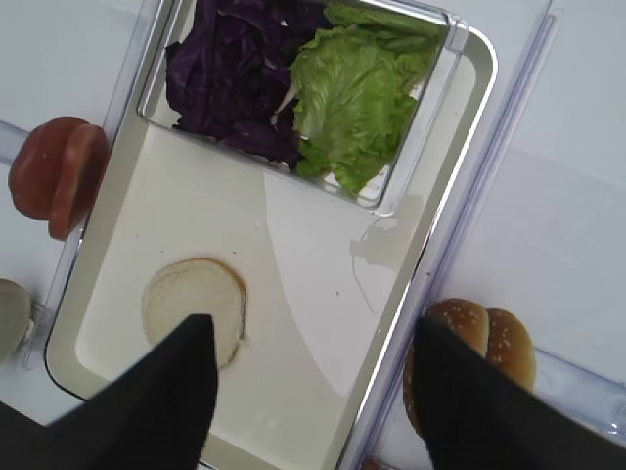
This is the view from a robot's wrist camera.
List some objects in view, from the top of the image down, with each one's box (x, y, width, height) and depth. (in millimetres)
purple cabbage: [166, 0, 164, 168]; 350 mm
clear plastic container: [139, 0, 330, 217]; 340 mm
clear plastic container: [0, 0, 175, 369]; 423 mm
clear plastic container: [0, 0, 143, 131]; 415 mm
green lettuce: [291, 4, 149, 190]; 327 mm
clear plastic container: [338, 4, 288, 466]; 341 mm
beige tray: [47, 35, 449, 435]; 370 mm
red tomato: [9, 117, 101, 123]; 361 mm
white round slice: [143, 258, 103, 110]; 382 mm
white round slice: [0, 279, 31, 82]; 399 mm
sesame burger bun: [403, 299, 86, 137]; 277 mm
sesame burger bun: [485, 308, 51, 84]; 275 mm

